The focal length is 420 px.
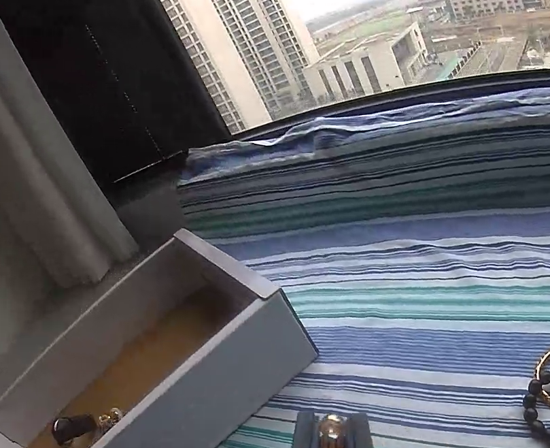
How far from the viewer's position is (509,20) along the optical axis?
54.3 centimetres

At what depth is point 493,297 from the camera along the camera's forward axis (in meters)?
0.387

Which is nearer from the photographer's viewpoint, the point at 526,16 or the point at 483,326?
the point at 483,326

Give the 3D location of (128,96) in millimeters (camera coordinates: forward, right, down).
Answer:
(937, -355, -318)

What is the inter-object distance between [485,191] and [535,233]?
104 mm

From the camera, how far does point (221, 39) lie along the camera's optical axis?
0.798 metres

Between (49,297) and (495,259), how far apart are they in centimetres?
116.2

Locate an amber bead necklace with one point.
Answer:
(332, 432)

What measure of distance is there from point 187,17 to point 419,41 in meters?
0.466

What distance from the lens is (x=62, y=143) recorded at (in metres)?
0.868

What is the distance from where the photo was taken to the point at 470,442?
275 millimetres

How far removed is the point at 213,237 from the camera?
0.818 m

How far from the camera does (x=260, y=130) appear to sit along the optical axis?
2.758 feet

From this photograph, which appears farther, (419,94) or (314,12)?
(314,12)

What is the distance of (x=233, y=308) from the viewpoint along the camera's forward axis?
0.586m

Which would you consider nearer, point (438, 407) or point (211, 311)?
point (438, 407)

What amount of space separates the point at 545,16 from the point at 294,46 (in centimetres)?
44.6

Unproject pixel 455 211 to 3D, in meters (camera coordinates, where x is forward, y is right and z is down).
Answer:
(0.544, 0.247, -0.024)
